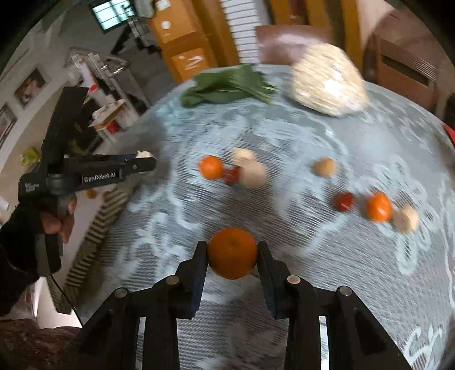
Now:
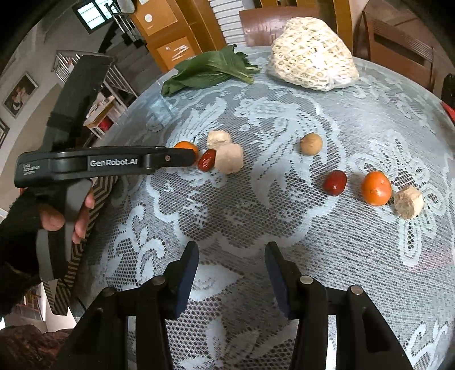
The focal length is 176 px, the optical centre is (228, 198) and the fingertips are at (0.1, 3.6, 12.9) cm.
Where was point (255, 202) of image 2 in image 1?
[275, 216]
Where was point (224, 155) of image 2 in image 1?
[248, 171]
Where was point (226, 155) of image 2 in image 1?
[250, 172]
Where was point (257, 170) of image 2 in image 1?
[277, 187]
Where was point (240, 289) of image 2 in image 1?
[260, 293]
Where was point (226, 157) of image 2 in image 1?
[250, 174]
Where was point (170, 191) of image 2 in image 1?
[194, 201]
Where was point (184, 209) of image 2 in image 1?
[208, 218]
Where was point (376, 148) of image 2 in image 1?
[379, 171]
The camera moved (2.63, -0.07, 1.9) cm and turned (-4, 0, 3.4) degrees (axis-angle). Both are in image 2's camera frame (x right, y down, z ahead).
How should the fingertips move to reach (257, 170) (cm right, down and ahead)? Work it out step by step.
Match in image 1: (277, 187)
Lens distortion: small
Corrected for the turn = (277, 187) rotated by (4, 0, -3.4) degrees = (276, 172)
Parallax in x = 276 - 257 = 19 px
Pixels from centre = 276 - 228 = 48 px
Depth = (focal length * move right - pixels from centre * move ahead) / parallax = (176 * 2.63 - 48 * 1.9) / 19 = (462.88 - 91.2) / 19 = 371.68 / 19 = 19.6 cm
Right of the camera = (x - centre x) * depth / focal length = (257 - 228) * 19.6 / 176 = 3.2 cm
Down from the camera = (y - centre y) * depth / focal length = (170 - 198) * 19.6 / 176 = -3.1 cm
From the fingertips = (right, down, depth) - fingertips = (3.2, -3.1, 19.6) - (0.1, 3.6, 12.9) = (3.1, -6.7, 6.7) cm
Between the fingers? no
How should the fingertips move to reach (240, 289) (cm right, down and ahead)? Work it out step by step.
Match in image 1: (260, 293)
Lens distortion: too large to triangulate
Estimated depth ~ 14.2 cm
Right of the camera ~ 1.1 cm
Down from the camera ~ 8.2 cm
From the fingertips = (right, down, depth) - fingertips = (1.1, 8.2, 14.2) - (0.1, 3.6, 12.9) = (1.0, 4.6, 1.3) cm
Between the fingers? no
